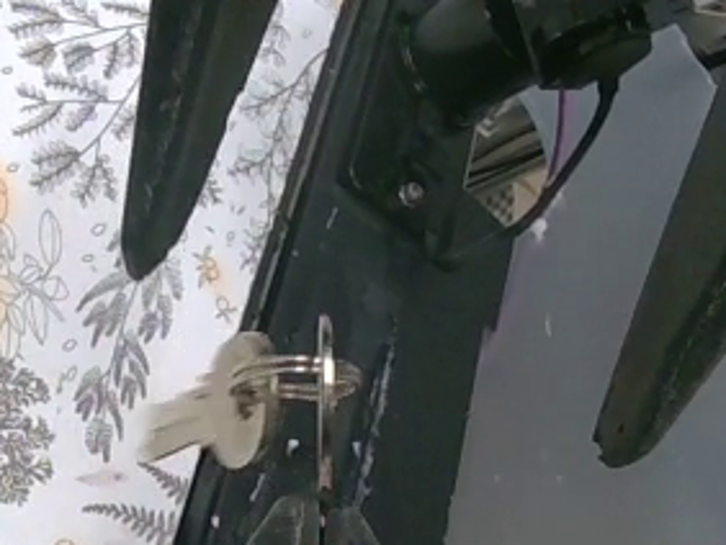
Prompt: Pixel (711, 446) — depth? Use centimetres. Round it. Write numbers in words.
Response: sixty-four centimetres

Prompt: Pixel (343, 353) — depth? Use centimetres. Round it. Write numbers in words.
Response: forty-four centimetres

Prompt: Pixel (227, 78) — depth? Use centimetres. Round it. Write numbers in words.
Response: fourteen centimetres

Prompt: Pixel (60, 26) — depth? Use centimetres. Round it. Write numbers in words.
Response: thirty-nine centimetres

